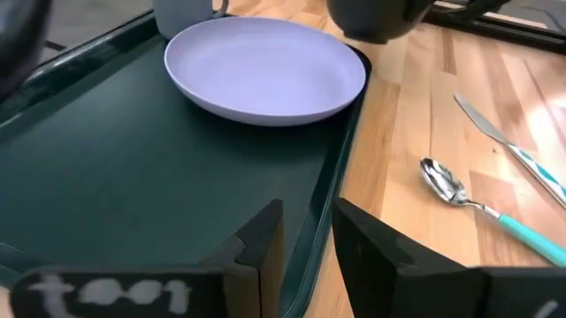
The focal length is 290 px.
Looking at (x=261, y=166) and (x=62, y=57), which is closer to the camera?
(x=261, y=166)

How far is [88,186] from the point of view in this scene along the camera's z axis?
245mm

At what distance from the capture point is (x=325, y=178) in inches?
10.84

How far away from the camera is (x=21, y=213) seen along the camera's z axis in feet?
0.73

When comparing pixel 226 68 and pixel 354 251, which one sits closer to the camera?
pixel 354 251

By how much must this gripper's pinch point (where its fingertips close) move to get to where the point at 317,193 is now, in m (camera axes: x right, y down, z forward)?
(0.020, 0.010, 0.153)

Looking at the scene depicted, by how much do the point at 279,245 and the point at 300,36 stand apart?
0.42 meters

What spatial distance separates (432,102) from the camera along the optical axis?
39.8 cm

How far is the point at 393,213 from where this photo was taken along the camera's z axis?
0.860 ft

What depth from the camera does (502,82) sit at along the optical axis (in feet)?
1.51

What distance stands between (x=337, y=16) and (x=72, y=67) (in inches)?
13.62

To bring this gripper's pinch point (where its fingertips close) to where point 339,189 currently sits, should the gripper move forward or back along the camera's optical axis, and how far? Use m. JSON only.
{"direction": "forward", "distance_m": 0.156}

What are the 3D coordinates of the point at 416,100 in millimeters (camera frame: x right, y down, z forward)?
(183, -86, 397)

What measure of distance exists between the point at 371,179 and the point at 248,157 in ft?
0.41

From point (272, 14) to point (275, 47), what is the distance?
16.7 cm

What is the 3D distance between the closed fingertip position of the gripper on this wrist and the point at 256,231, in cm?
3.8

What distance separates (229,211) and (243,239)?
0.18 meters

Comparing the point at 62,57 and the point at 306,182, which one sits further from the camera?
the point at 62,57

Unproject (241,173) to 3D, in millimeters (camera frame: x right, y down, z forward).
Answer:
(-41, 11, 272)

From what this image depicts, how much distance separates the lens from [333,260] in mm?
226

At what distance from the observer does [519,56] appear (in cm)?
53.7

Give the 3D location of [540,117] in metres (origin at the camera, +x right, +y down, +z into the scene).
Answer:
(0.362, -0.064, 0.401)

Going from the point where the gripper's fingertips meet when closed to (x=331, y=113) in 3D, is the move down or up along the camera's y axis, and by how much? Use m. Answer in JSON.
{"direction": "up", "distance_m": 0.069}

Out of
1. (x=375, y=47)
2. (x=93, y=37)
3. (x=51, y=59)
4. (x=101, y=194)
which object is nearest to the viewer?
(x=101, y=194)

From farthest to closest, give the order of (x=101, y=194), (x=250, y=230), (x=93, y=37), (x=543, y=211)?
(x=93, y=37) > (x=543, y=211) > (x=101, y=194) > (x=250, y=230)

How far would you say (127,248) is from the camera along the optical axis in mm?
212

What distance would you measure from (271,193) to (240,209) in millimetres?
32
